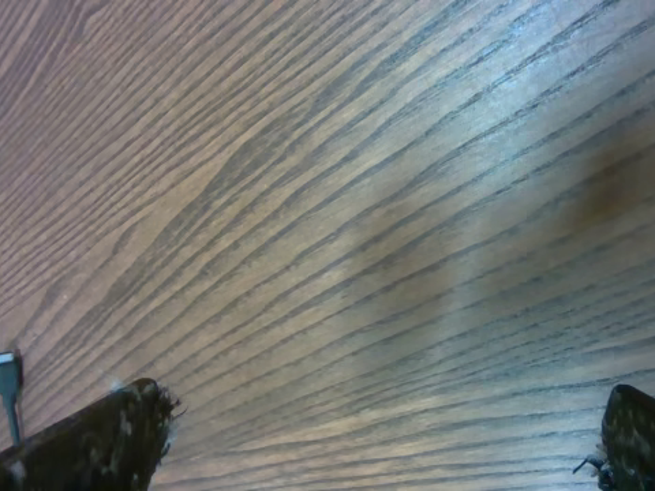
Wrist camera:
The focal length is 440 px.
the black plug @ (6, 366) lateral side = left
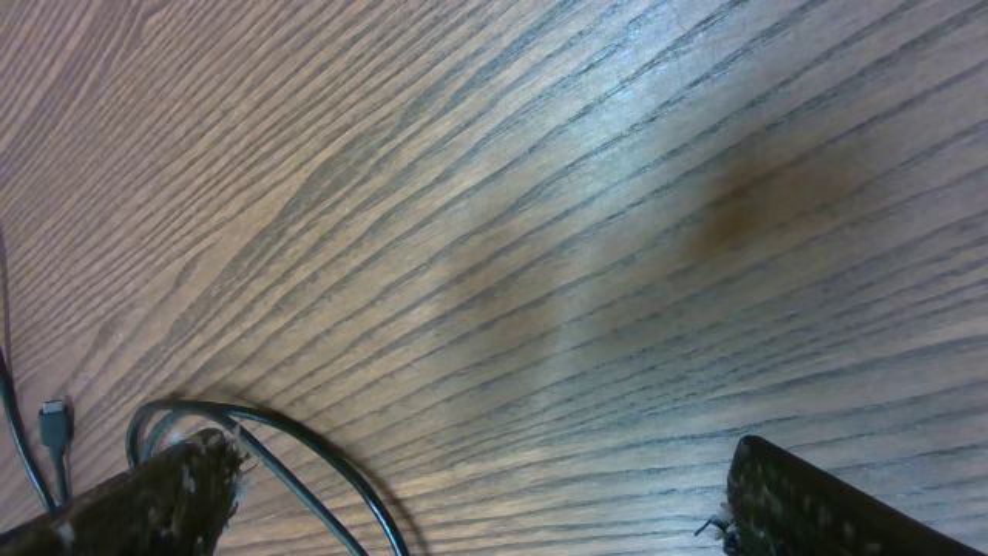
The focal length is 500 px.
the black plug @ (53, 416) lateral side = left
